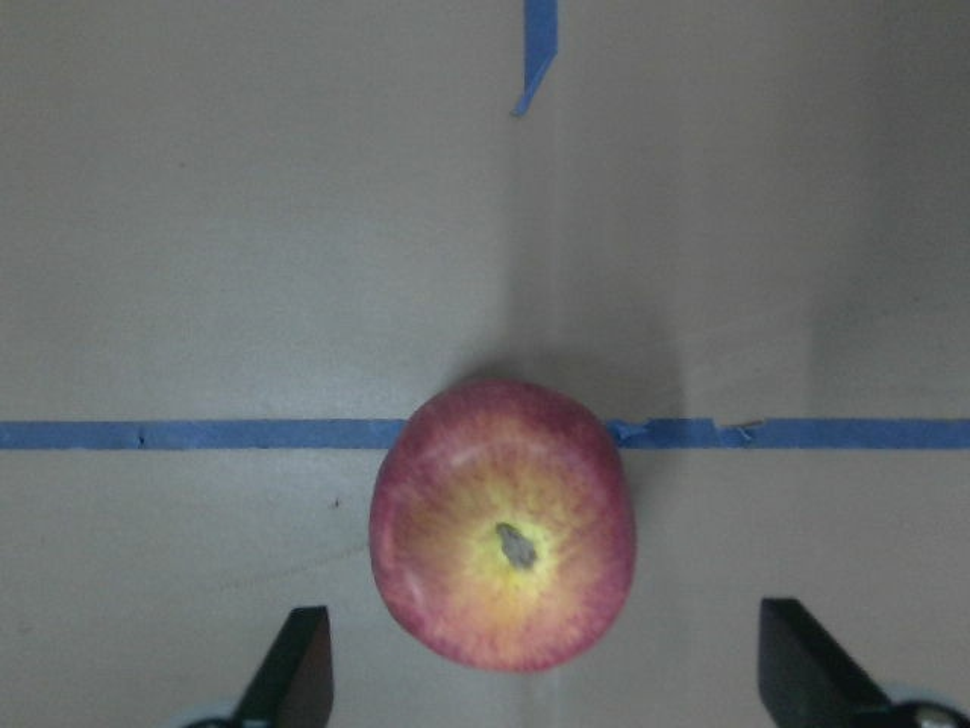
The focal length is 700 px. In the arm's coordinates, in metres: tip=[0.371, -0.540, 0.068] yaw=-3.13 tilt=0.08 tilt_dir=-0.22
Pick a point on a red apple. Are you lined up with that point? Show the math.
Red apple: pixel (503, 539)
Spot straight below the gripper: (540, 598)
Gap right in the picture ≈ -0.009 m
Gap up in the picture ≈ 0.014 m
Picture right, in the arm's axes = (cos(yaw), sin(yaw)) = (cos(-3.13), sin(-3.13)) = (-1.000, -0.012)
Picture up, in the arm's axes = (-sin(yaw), cos(yaw)) = (0.012, -1.000)
Move = gap right · picture right + gap up · picture up = -0.009 · (-1.000, -0.012) + 0.014 · (0.012, -1.000) = (0.009, -0.014) m
New position = tip + move = (0.371, -0.540) + (0.009, -0.014) = (0.380, -0.554) m
Distance to move = √(0.009² + (-0.014)²) = 0.017 m
Lined up (within 0.02 m)? 0.017 < 0.02, so yes
